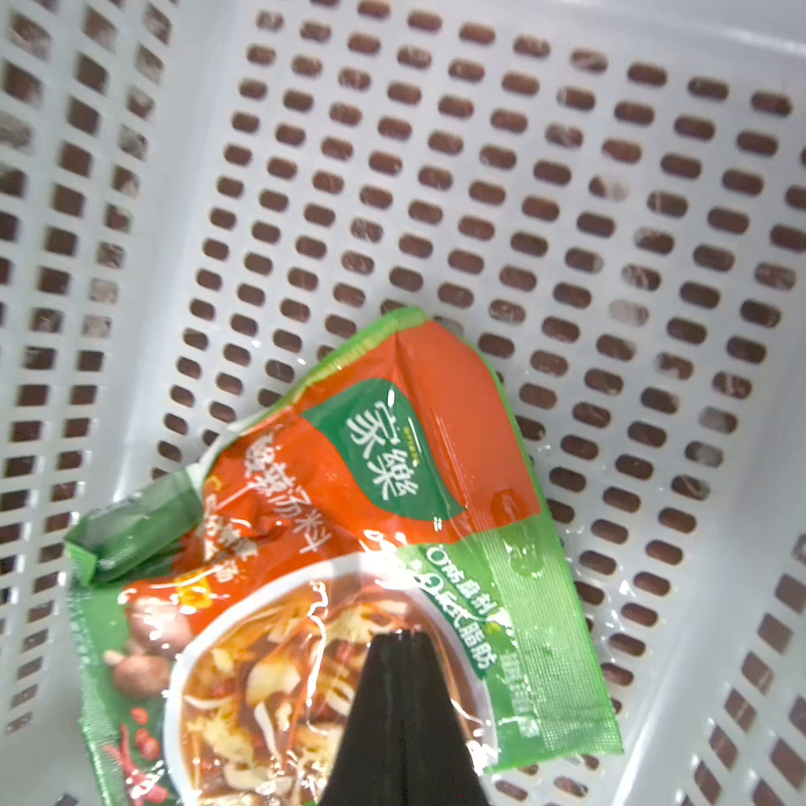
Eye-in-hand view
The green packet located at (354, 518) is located three centimetres from the end effector's fingertips.
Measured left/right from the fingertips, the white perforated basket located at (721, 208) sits eight centimetres to the right.
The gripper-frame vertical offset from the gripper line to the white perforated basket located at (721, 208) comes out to eight centimetres up.
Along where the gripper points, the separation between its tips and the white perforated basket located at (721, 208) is seven centimetres.
